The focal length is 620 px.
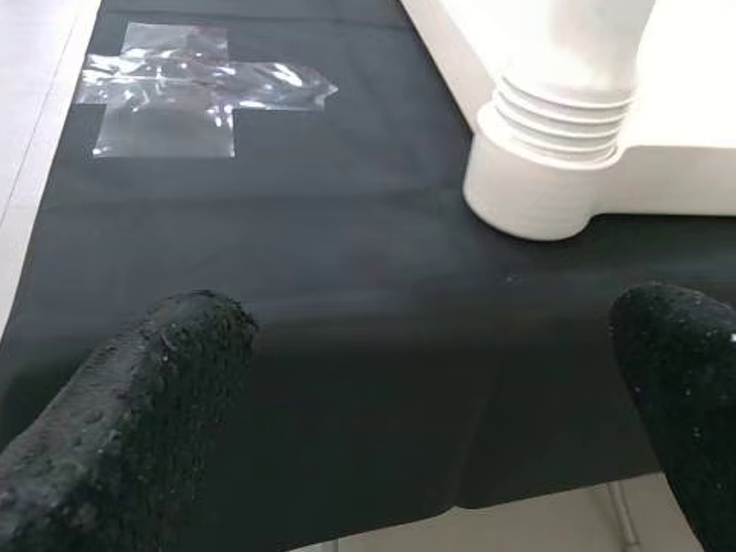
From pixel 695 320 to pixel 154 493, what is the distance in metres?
0.070

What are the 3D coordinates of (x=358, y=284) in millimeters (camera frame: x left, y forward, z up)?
(3, 224, -3)

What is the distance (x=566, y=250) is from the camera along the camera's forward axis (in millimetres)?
251

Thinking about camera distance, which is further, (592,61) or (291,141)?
(291,141)

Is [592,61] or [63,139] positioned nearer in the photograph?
[592,61]

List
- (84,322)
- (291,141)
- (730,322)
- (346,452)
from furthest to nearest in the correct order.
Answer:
(291,141) → (346,452) → (84,322) → (730,322)

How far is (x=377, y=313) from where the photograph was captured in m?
0.218

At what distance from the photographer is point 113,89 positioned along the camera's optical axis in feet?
0.998

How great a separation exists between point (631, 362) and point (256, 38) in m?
0.338

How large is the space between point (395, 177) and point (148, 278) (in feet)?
0.385

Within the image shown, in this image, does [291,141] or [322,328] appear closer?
[322,328]

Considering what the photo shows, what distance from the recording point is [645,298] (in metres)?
0.093

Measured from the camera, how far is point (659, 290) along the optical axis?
0.319 ft

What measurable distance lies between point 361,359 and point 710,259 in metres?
0.158

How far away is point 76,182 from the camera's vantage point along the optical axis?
0.814 ft

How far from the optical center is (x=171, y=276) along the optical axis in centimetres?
21.4

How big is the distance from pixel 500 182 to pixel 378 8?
10.29 inches

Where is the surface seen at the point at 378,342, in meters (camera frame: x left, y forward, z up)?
(-0.004, 0.215, -0.023)

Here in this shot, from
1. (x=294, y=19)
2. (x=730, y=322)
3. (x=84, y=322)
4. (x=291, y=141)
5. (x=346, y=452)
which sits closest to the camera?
(x=730, y=322)

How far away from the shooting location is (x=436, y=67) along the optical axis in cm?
37.6

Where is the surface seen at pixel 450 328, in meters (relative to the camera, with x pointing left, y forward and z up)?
(-0.029, 0.221, -0.019)

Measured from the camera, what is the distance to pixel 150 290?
0.209m

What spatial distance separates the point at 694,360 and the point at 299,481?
19.1 cm
